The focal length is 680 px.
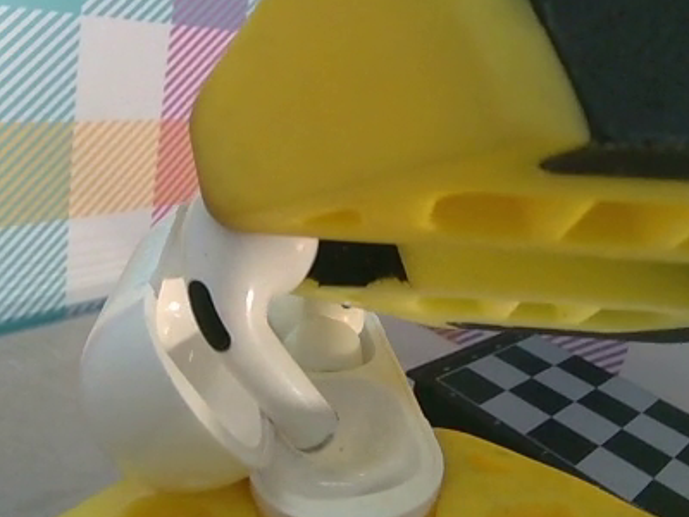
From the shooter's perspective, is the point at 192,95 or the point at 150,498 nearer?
the point at 150,498

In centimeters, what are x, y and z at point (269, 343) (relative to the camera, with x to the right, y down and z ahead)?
(-0.8, 0.9, 7.0)

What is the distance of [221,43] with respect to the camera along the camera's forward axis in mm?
646

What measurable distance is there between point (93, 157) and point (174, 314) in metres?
0.569

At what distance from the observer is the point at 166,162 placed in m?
0.651

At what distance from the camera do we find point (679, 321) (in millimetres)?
88

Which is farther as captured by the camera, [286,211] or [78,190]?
[78,190]

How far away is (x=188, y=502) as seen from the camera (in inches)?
2.76

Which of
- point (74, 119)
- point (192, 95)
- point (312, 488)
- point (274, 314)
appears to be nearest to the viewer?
point (312, 488)

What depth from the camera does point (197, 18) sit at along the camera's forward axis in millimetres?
614

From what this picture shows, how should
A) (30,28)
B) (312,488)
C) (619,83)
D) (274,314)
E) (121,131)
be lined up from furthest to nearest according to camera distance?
(121,131) → (30,28) → (274,314) → (312,488) → (619,83)

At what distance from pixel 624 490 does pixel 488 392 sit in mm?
119

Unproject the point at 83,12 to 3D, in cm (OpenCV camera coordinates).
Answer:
(-21.0, -19.7, 53.0)

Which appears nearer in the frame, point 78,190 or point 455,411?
point 455,411

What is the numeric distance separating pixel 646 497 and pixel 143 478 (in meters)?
0.456

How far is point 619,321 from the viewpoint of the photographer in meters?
0.094

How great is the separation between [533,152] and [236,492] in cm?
4.7

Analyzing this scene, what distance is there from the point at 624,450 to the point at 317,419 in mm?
480

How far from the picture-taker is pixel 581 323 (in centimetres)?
9.6

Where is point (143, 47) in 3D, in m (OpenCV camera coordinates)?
(-0.177, -0.186, 0.584)

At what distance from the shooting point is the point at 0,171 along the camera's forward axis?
0.529 m

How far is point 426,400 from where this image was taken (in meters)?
0.526
